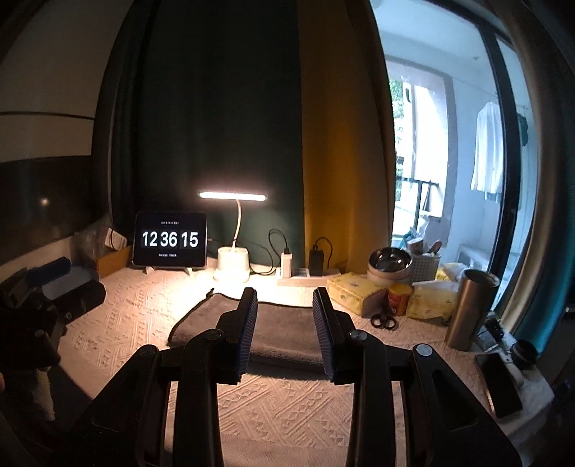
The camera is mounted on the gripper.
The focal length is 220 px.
1. what depth is point <167, 142> at
I need it in cm. A rough figure will do. Format: JSON
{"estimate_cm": 61}
2. How far does the camera sit from the bowl at <390, 266>, in cm? A rough figure will do. Format: JSON
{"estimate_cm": 54}
3. is point <341, 106> further away than 70 cm from cam
Format: JSON
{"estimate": false}
